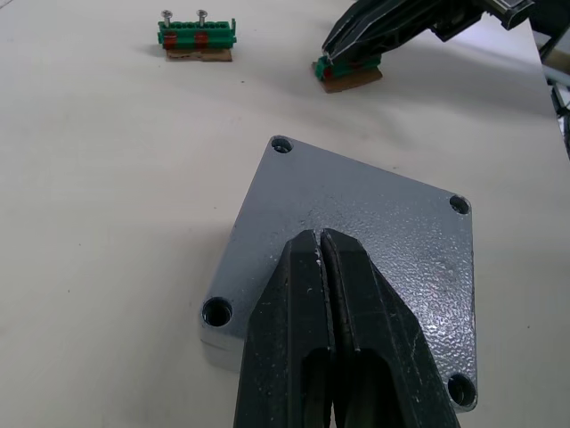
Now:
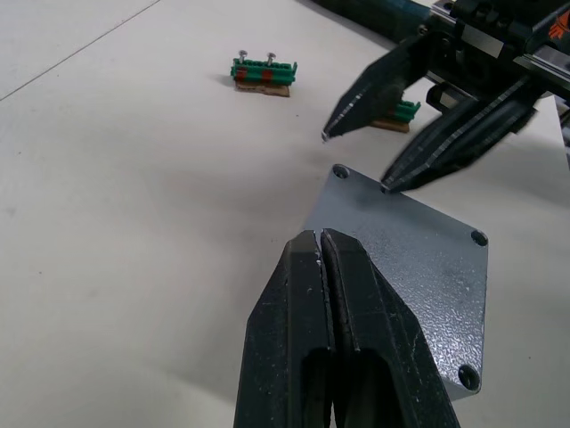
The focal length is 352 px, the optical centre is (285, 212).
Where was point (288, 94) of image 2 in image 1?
[230, 59]
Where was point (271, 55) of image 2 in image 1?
[202, 13]
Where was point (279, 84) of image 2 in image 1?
[217, 47]
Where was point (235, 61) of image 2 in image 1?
[160, 25]
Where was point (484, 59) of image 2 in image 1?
out of view
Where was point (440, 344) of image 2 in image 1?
hidden
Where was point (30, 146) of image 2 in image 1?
out of view
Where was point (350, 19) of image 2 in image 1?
out of view
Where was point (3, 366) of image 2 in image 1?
out of view
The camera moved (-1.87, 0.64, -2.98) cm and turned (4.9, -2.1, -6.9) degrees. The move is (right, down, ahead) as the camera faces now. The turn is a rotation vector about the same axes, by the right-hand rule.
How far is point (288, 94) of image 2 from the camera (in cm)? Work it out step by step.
In image 1: (230, 59)
Lens distortion: small
Corrected for the turn = (230, 59) rotated by (-4.9, 2.1, 6.9) degrees = (261, 90)
Shift in x = 261 − 288 = -27 px
Pixels from centre = 261 − 285 = -24 px
Depth = (focal length × move right − pixels from centre × move ahead) ÷ shift = (352 × (-1.87) − (-24) × (-2.98)) ÷ (-27) = (-658.24 − 71.52) ÷ (-27) = -729.76 ÷ (-27) = 27.0 cm
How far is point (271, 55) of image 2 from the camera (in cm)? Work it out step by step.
In image 1: (202, 13)
Lens distortion: small
Corrected for the turn = (202, 13) rotated by (-4.9, 2.1, 6.9) degrees = (240, 45)
Shift in x = 240 − 271 = -31 px
Pixels from centre = 240 − 285 = -45 px
Depth = (focal length × move right − pixels from centre × move ahead) ÷ shift = (352 × (-1.87) − (-45) × (-2.98)) ÷ (-31) = (-658.24 − 134.1) ÷ (-31) = -792.34 ÷ (-31) = 25.6 cm
